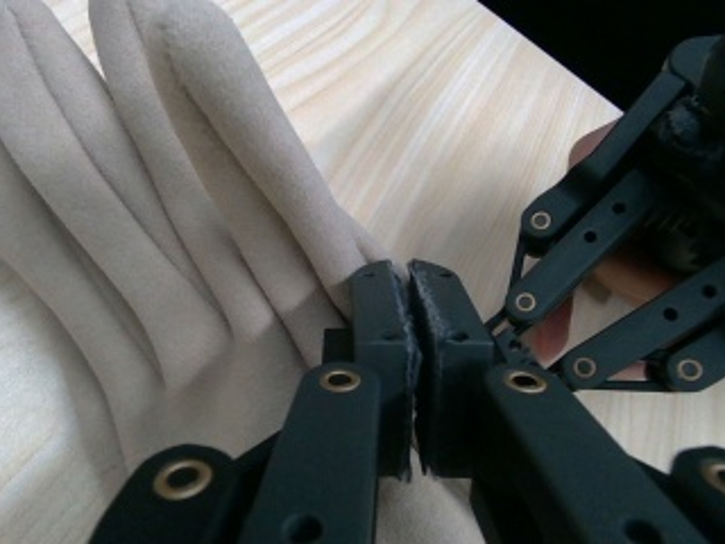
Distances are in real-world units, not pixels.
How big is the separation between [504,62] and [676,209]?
205 millimetres

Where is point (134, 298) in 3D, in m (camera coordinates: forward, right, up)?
(0.109, -0.051, -0.006)

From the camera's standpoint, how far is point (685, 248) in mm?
144

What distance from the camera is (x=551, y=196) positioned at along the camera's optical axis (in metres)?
0.146

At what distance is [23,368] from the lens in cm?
11.7

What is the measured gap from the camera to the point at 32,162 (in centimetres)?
10.2

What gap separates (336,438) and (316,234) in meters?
0.056

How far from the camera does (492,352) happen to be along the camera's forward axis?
0.079 metres

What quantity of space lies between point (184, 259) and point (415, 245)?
97 mm

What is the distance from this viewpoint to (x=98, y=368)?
104 millimetres

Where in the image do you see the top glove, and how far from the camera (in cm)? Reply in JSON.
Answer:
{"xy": [137, 216], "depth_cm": 12.0}

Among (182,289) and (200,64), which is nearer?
(200,64)

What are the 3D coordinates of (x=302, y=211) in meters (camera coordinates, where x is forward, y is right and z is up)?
(0.104, -0.013, 0.013)

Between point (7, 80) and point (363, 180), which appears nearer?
point (7, 80)

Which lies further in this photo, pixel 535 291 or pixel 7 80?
pixel 535 291

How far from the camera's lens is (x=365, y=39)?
10.15 inches

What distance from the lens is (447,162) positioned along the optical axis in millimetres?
231

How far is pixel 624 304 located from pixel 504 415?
0.191 m
